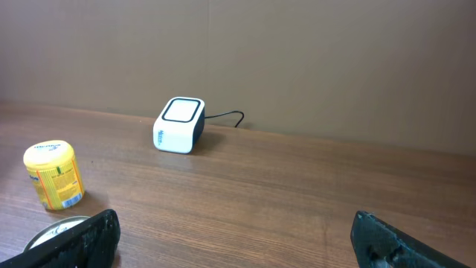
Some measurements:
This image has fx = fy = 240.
The small yellow can near (50, 162): still ahead of the fingertips after they advance 10 cm in the direction they face? Reply YES or NO.
YES
Give me the side offset to the small yellow can near (50, 162), measured from the fingertips. Round it.
25 cm left
is the gripper right of the white barcode scanner near (179, 123)
Reply YES or NO.
YES
Still short of the white barcode scanner near (179, 123) after the jaws advance 21 cm straight ahead? Reply YES or NO.
YES
